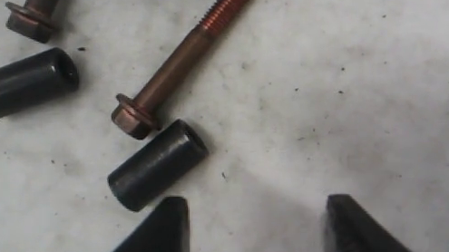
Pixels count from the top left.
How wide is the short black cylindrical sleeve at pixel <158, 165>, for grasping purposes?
about 17 mm
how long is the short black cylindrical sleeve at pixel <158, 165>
about 37 mm
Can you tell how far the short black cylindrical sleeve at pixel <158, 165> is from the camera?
about 160 mm
